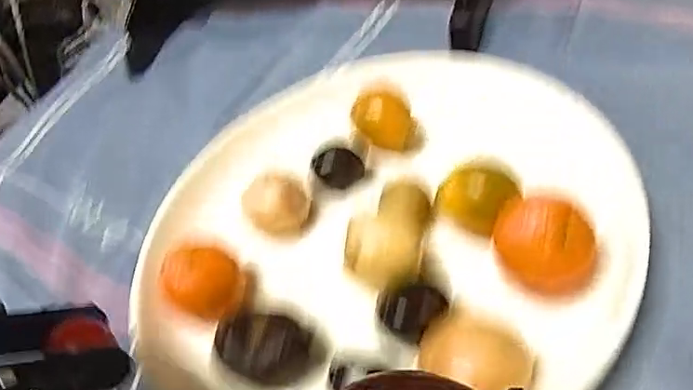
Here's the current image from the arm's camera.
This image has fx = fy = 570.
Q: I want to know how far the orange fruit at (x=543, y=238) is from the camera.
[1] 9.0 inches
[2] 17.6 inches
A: 1
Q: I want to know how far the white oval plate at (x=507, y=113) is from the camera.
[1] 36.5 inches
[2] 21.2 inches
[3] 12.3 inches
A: 3
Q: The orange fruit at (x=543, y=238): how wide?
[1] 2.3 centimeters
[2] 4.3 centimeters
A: 2
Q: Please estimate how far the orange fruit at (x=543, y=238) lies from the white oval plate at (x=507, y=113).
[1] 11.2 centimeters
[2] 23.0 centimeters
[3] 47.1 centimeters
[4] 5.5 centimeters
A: 1
